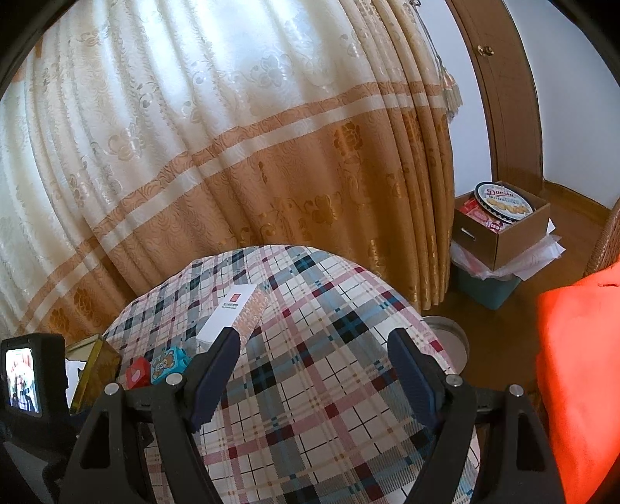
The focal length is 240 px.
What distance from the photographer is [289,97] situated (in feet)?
1.31

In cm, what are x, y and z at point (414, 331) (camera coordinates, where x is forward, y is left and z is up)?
(15.4, -7.2, -4.5)

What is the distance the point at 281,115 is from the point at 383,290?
0.42m

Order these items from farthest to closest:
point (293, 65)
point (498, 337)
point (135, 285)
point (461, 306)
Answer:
point (461, 306) → point (498, 337) → point (135, 285) → point (293, 65)

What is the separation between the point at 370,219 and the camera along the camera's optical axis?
64.1 cm

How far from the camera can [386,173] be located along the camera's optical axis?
0.51 metres

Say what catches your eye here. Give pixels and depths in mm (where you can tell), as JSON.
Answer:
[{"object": "white carton", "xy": [232, 313], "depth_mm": 215}, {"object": "round metal lid", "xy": [446, 337], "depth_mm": 724}, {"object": "orange cushion", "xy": [581, 367]}, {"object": "biscuit tin", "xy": [504, 203], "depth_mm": 613}]

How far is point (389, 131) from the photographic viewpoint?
44.2cm

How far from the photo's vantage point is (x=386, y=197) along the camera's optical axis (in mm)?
558

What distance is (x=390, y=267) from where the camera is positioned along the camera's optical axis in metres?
0.71

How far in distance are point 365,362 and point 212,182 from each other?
16.09 inches

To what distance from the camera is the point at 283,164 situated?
48.8cm

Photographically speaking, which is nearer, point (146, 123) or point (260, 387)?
point (260, 387)

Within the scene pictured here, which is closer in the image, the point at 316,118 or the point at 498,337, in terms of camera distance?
the point at 316,118

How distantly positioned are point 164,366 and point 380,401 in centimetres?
18.9

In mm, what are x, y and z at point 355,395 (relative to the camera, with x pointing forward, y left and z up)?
(134, -27, -82)

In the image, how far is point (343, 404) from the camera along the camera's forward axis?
13.2 cm

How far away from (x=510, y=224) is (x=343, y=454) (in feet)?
2.53
